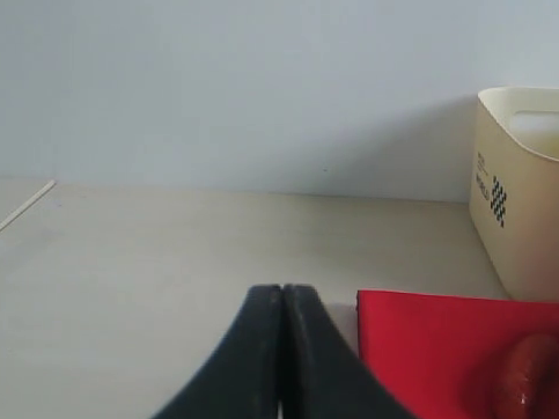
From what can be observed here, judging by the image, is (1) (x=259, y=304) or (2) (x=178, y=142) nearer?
(1) (x=259, y=304)

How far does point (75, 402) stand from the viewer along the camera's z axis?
15.42 inches

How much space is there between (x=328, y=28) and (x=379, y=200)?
8.36 inches

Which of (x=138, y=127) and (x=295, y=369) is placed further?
(x=138, y=127)

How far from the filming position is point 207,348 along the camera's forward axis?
43.9 cm

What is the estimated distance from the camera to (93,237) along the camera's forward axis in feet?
1.946

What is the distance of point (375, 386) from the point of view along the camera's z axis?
0.269ft

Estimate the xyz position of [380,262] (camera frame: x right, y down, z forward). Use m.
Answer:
(0.097, 0.051, 0.555)

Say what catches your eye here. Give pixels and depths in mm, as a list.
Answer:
- sausage [523,380]: 355 mm

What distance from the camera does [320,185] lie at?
0.687 m

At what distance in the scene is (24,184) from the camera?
710 millimetres

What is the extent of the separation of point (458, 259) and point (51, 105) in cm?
48.8

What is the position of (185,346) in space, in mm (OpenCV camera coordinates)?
(-71, 104, 442)

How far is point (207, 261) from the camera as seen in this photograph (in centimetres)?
55.4

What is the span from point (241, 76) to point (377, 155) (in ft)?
0.597

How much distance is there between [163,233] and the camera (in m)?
0.602

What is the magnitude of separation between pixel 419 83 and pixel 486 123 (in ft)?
0.326

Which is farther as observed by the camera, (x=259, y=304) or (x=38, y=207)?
(x=38, y=207)
